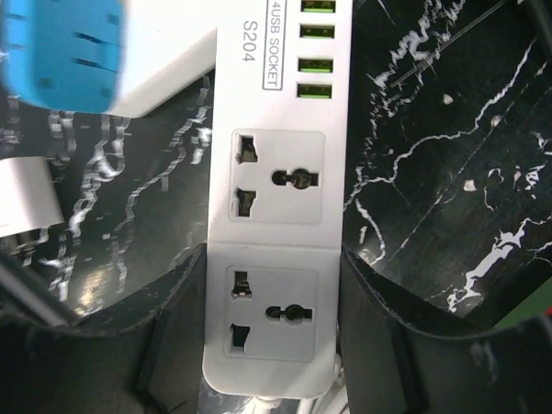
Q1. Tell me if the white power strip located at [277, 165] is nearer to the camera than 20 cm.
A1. yes

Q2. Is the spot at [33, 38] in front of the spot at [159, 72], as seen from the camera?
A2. yes

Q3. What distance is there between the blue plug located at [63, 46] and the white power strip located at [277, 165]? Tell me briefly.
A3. My estimate is 12.8 cm.

